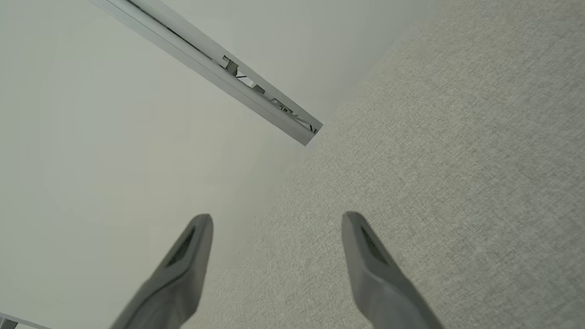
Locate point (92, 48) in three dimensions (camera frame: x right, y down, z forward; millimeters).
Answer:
(-351, -203, 539)

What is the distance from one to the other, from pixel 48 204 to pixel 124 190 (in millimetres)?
169

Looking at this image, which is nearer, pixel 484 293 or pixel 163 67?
pixel 484 293

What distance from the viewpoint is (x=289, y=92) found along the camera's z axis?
2.169 feet

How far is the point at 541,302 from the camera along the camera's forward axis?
136mm

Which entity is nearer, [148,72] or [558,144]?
[558,144]

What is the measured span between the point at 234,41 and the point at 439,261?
0.532 meters

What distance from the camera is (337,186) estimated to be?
298mm

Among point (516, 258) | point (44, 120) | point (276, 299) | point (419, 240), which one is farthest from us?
point (44, 120)

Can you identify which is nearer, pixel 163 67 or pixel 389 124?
pixel 389 124

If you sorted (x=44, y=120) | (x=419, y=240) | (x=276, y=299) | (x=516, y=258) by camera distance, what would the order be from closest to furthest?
(x=516, y=258), (x=419, y=240), (x=276, y=299), (x=44, y=120)

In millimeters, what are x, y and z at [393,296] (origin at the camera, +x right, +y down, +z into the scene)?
(24, 31, 76)

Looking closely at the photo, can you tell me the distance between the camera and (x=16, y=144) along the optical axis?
59.3cm

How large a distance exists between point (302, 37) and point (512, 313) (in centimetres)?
56.0

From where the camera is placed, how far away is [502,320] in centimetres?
14.4

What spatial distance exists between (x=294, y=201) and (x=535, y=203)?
22.5 cm

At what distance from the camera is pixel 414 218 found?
0.207 metres

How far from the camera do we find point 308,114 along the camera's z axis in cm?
69.1

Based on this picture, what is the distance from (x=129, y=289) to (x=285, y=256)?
74.4cm

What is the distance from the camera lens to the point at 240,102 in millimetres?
651

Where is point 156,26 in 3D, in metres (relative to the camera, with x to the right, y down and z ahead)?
(-0.234, -0.237, 0.536)

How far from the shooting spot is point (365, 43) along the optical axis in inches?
24.66

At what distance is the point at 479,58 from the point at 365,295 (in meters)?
0.226
